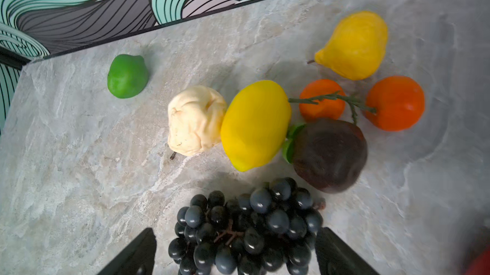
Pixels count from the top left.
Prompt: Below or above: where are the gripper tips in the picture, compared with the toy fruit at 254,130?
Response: below

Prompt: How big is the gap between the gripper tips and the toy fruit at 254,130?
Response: 9.5 cm

